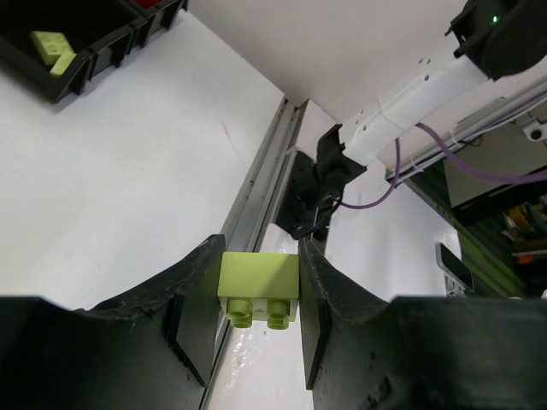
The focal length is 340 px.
- For a two-finger grasp, how wide is the pale green block at (52, 44)?
- ~39 millimeters
- Based on this photo, what's the distance between the pale yellow-green lego at (259, 284) and the pale green block at (52, 44)?
- ~469 millimeters
